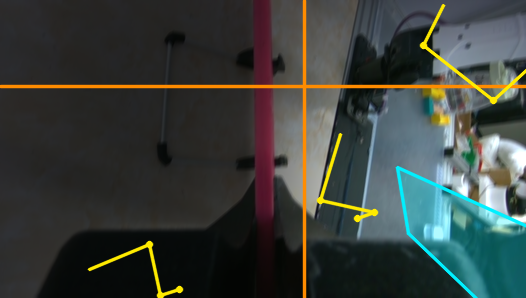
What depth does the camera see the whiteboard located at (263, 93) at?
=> 3.8 inches
